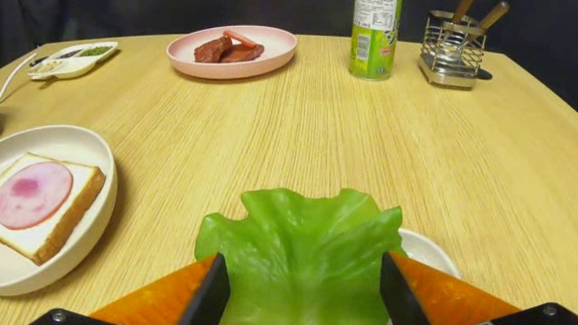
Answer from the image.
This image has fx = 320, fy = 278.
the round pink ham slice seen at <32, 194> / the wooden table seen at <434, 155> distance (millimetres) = 366
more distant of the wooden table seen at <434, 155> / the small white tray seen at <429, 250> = wooden table
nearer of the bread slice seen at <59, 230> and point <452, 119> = bread slice seen at <59, 230>
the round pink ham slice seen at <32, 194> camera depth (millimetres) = 199
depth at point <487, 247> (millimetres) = 203
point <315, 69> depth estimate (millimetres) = 478
